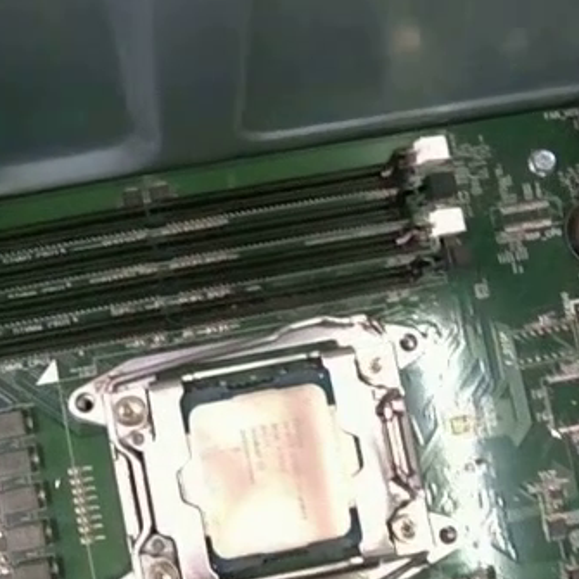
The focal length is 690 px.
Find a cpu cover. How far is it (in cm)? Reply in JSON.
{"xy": [146, 489], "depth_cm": 18.8}
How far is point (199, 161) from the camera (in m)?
0.200
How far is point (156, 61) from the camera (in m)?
0.149
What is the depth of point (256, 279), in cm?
19.8
